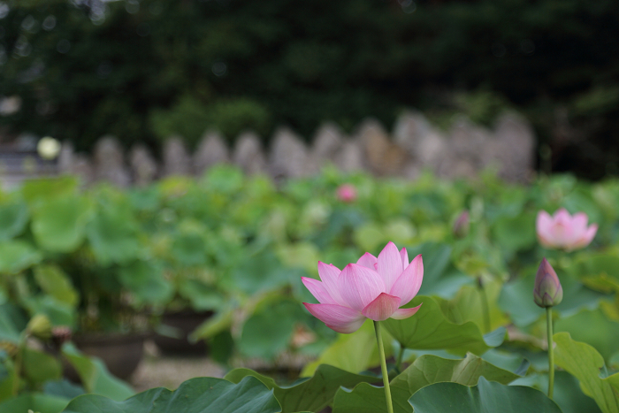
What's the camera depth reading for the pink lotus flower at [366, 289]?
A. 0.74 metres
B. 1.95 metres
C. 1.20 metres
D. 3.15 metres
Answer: C. 1.20 metres
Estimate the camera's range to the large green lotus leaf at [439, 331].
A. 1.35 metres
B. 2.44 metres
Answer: A. 1.35 metres
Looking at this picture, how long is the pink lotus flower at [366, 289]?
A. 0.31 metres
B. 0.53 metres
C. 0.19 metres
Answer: C. 0.19 metres
